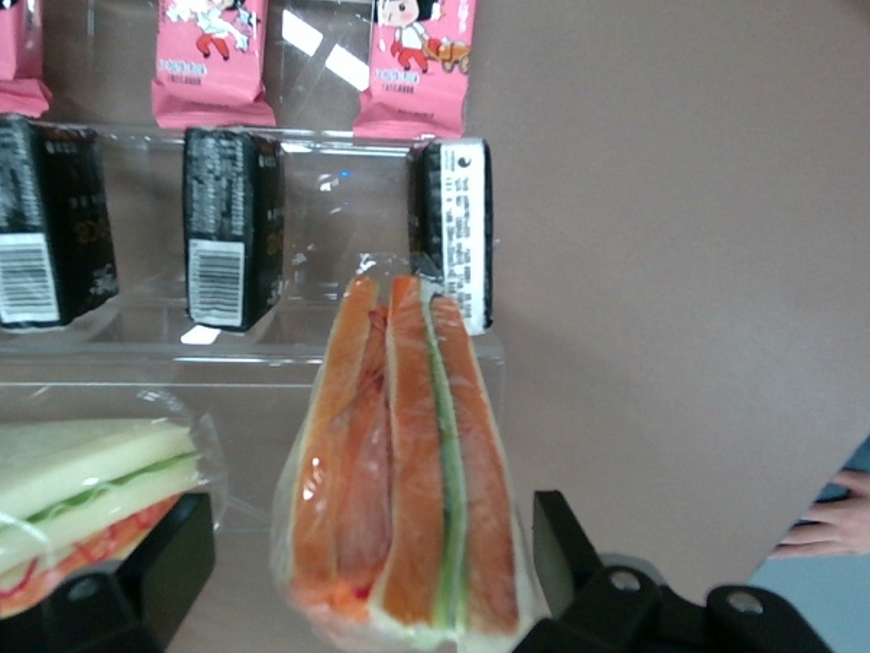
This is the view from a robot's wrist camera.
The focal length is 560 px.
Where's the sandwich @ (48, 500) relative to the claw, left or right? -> left
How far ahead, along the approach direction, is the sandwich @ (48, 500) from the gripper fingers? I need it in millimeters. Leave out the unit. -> 14
